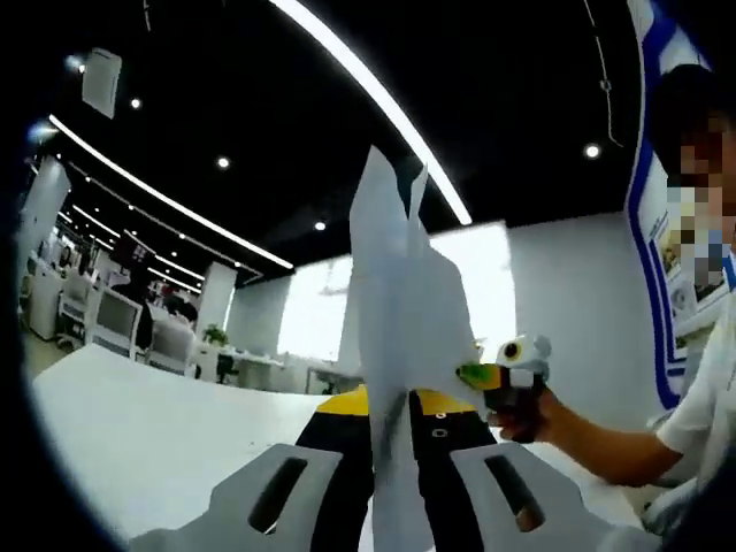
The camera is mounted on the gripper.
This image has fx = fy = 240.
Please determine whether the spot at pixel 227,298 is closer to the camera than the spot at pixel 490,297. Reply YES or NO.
NO
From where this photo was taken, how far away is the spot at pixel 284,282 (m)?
4.92 m
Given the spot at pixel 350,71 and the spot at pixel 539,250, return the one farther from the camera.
the spot at pixel 539,250
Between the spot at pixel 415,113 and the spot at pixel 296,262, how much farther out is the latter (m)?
3.03 m
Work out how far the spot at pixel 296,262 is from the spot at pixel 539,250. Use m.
4.52 m
